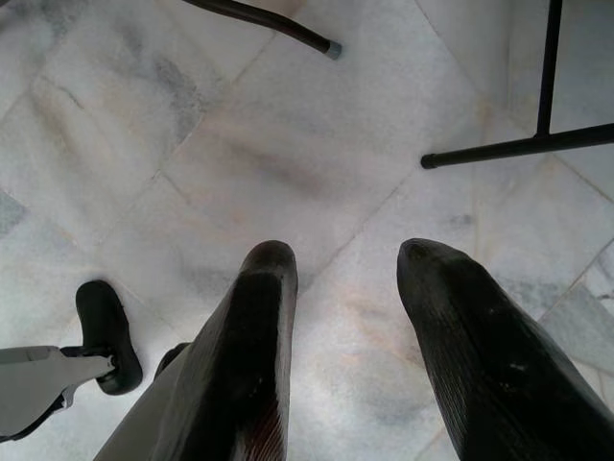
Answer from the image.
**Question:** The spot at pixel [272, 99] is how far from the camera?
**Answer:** About 65.4 cm

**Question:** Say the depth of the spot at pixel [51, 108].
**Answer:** About 67.2 cm

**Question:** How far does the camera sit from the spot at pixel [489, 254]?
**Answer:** About 64.8 cm

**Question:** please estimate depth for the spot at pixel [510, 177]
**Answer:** About 64.5 cm

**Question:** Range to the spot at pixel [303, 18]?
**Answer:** About 65.4 cm

